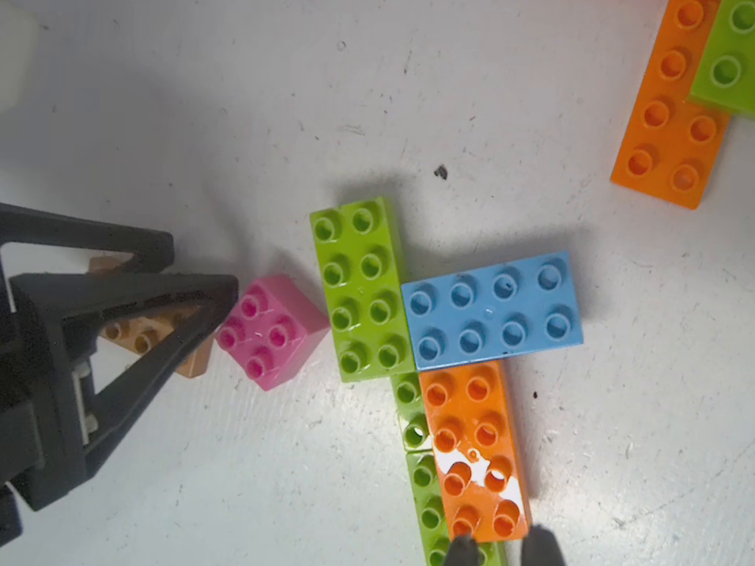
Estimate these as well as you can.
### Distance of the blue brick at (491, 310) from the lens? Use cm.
approx. 19.0 cm

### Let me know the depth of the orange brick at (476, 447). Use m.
approx. 0.196 m

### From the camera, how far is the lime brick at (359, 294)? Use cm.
approx. 20.3 cm

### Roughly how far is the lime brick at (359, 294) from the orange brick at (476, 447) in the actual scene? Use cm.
approx. 6.9 cm

